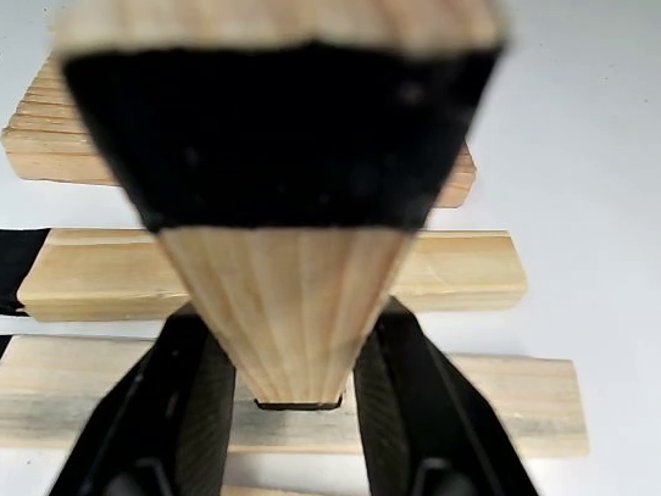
Q: Please determine how far apart the surface at <133, 263> and the surface at <475, 271> are. A rough figure will do.
A: 14 cm
Q: How much more depth does the surface at <133, 263> have than the surface at <249, 462>? A rough figure will do.
A: 3 cm
Q: ok so the surface at <653, 481> and the surface at <232, 349>, which one is further away from the camera in this shot
A: the surface at <653, 481>
